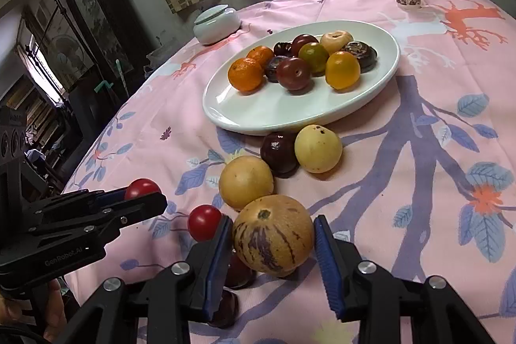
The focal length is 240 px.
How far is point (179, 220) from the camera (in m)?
0.218
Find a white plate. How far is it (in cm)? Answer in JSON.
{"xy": [270, 108], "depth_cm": 27.7}
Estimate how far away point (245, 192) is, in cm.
18.2
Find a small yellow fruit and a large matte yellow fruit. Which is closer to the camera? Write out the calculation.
Small yellow fruit: at (318, 146), depth ≈ 17.8 cm
Large matte yellow fruit: at (274, 226), depth ≈ 10.8 cm
Depths: 10.8 < 17.8
Answer: large matte yellow fruit
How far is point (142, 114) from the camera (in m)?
0.447
